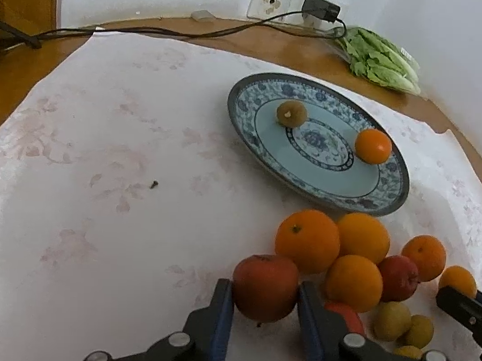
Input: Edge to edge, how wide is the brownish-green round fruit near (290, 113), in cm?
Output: 2.5 centimeters
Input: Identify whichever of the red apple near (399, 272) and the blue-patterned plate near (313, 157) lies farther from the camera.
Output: the blue-patterned plate
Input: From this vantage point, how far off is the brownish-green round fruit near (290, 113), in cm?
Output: 21.2 centimeters
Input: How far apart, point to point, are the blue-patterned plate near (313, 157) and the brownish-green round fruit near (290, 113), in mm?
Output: 41 millimeters
